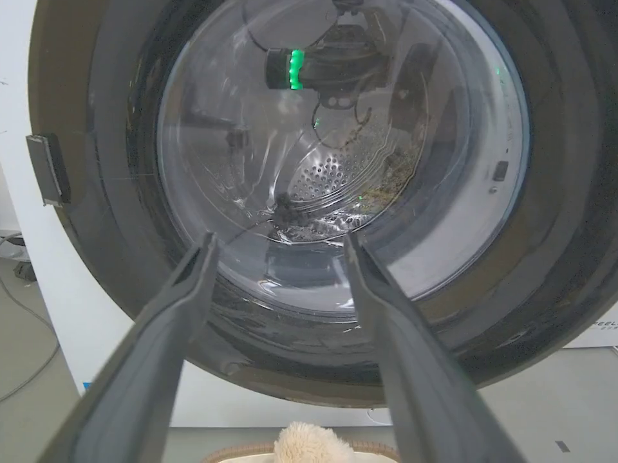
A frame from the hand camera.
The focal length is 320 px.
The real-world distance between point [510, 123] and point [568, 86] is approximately 0.057 m.
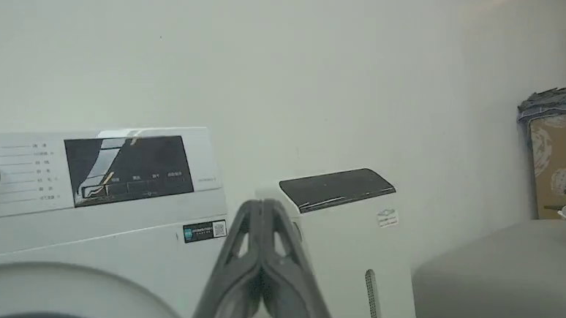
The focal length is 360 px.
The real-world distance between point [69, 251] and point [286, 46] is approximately 0.929 m.
